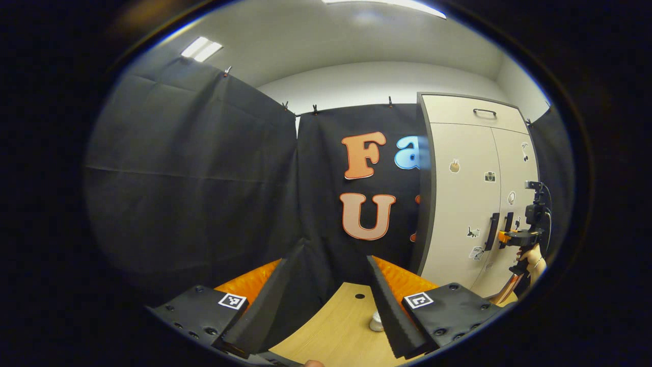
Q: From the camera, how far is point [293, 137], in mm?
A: 1083 millimeters
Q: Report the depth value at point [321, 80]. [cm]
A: 180.1 centimeters
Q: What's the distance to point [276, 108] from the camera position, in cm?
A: 88.9 centimeters
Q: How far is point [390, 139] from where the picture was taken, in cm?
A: 93.4 centimeters
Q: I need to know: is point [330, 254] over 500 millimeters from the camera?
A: yes
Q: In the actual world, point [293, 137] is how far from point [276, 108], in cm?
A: 26.7 centimeters
